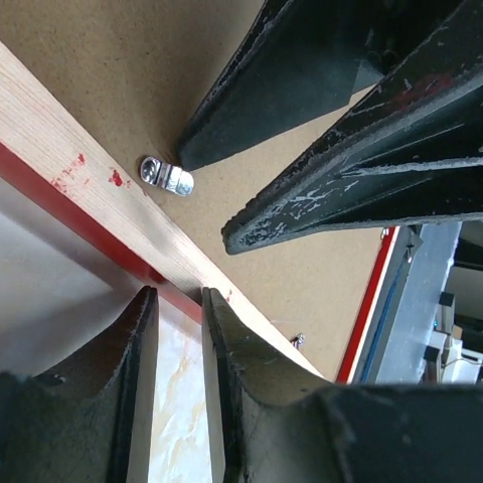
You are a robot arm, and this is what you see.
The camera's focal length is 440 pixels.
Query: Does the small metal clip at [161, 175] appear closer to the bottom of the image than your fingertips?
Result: No.
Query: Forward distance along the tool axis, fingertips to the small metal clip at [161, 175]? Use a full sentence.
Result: Along where the gripper points, the separation between its tips and the small metal clip at [161, 175] is 1.0 in.
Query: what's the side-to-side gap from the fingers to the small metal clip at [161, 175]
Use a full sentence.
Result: In the left-right direction, the small metal clip at [161, 175] is displaced from the claw by 0.2 in left.
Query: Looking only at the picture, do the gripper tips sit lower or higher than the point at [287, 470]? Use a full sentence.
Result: In the picture, the gripper tips appear higher than the point at [287, 470].
